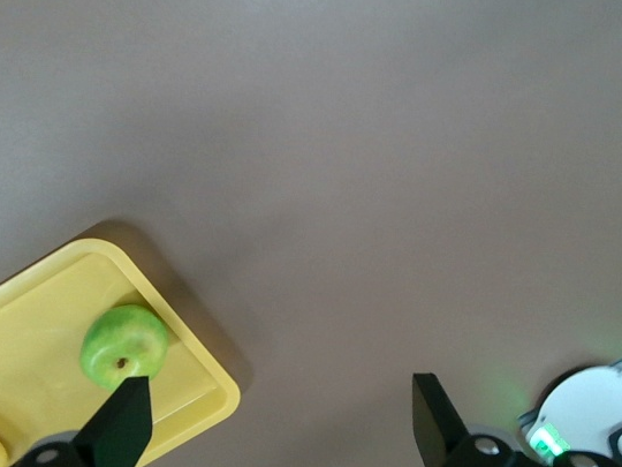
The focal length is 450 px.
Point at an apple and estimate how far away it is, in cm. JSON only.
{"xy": [122, 344], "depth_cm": 41.2}
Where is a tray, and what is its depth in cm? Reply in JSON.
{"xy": [21, 336], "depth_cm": 45.9}
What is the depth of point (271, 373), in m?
0.54
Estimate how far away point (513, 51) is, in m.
0.45
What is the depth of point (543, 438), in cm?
62.8
